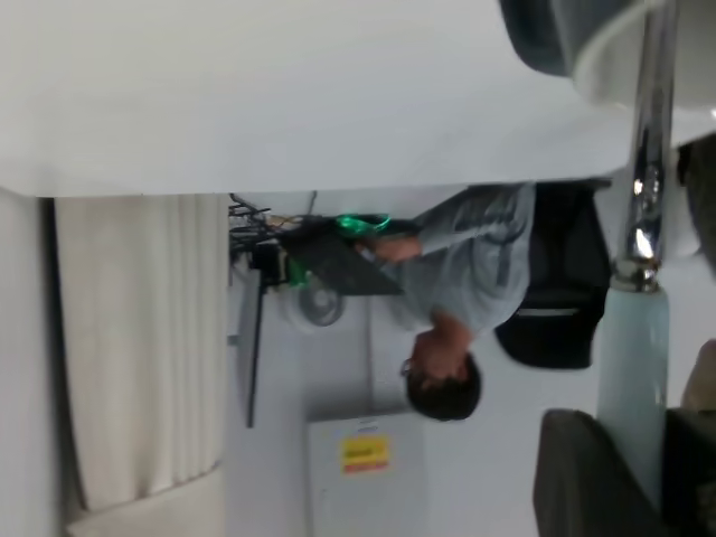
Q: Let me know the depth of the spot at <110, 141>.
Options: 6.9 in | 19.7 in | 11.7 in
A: 19.7 in
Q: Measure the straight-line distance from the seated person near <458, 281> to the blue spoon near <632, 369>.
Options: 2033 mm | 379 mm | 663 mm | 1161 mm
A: 2033 mm
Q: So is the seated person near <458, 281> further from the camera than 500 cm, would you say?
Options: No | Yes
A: No
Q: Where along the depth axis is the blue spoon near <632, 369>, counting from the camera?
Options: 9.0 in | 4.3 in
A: 4.3 in
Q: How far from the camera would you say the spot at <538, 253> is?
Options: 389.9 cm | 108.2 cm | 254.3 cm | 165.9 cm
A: 254.3 cm
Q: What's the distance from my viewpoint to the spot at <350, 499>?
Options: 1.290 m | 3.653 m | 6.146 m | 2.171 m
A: 3.653 m
